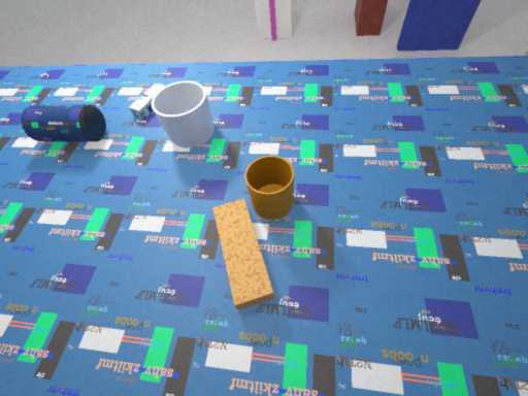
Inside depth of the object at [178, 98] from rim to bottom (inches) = 2.8
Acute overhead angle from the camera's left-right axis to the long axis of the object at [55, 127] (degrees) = 6
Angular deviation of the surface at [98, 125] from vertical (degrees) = 0
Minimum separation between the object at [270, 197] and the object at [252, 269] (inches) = 0.3
